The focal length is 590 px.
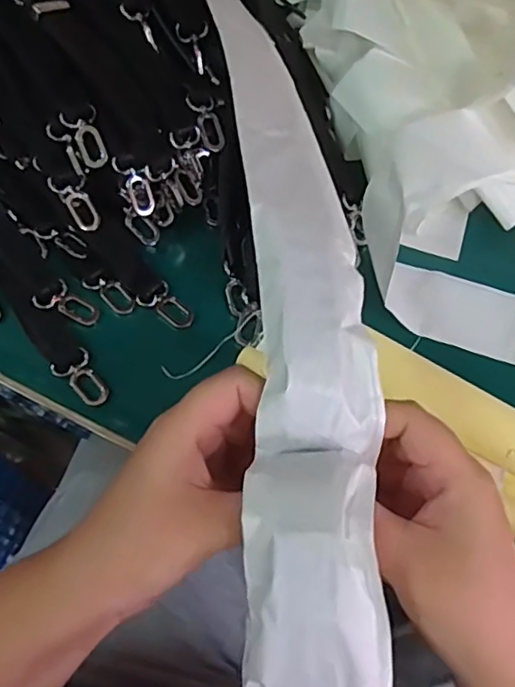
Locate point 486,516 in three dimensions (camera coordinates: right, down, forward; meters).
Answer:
(0.096, 0.072, 0.252)

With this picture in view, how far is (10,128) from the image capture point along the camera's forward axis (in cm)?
42.6

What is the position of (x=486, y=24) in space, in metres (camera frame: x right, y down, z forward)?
(0.208, -0.290, 0.531)

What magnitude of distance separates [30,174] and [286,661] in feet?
1.175

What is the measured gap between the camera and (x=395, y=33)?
45.6 centimetres

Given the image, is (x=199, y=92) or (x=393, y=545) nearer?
(x=393, y=545)

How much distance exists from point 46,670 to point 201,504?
0.349ft

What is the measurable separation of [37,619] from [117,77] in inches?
13.30

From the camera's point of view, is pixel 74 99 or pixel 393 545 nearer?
pixel 393 545

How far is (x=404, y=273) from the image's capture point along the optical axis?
0.446 metres

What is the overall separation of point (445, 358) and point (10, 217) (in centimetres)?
33.2

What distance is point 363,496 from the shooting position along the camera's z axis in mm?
239

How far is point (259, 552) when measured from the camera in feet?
0.753

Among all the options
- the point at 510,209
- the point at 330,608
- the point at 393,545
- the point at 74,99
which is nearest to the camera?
the point at 330,608

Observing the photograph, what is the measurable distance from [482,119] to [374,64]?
9.2 centimetres

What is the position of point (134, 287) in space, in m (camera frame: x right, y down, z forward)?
(-0.089, -0.040, 0.429)

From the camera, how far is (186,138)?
0.427 metres

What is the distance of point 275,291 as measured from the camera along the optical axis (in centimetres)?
26.5

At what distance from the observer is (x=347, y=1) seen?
1.480ft

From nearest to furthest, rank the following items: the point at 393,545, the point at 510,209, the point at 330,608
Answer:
the point at 330,608, the point at 393,545, the point at 510,209

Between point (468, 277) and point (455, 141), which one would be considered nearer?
point (455, 141)

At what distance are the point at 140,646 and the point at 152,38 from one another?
1.409ft

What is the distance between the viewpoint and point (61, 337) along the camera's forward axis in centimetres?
40.8
